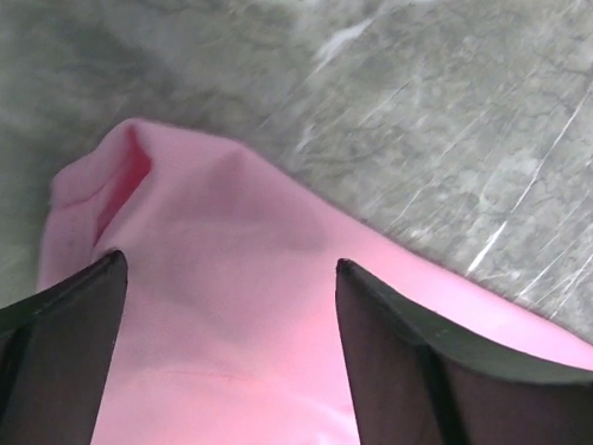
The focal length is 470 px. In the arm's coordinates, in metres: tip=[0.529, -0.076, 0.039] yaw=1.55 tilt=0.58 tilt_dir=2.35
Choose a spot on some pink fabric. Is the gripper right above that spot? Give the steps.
Pink fabric: at (227, 400)
Spot straight below the gripper: (211, 242)
Error right in the picture ≈ 0.005 m
Error up in the picture ≈ -0.083 m
Picture right, in the arm's axes = (cos(yaw), sin(yaw)) = (cos(1.55), sin(1.55)) = (0.021, 1.000)
Picture up, in the arm's axes = (-sin(yaw), cos(yaw)) = (-1.000, 0.021)
Move = error right × picture right + error up × picture up = 0.005 × (0.021, 1.000) + (-0.083) × (-1.000, 0.021) = (0.083, 0.003) m
New position = tip + move = (0.529, -0.076) + (0.083, 0.003) = (0.612, -0.073) m
Distance to move = √(0.083² + 0.003²) = 0.083 m
Lined up (within 0.02 m)? 0.083 ≥ 0.02, so no
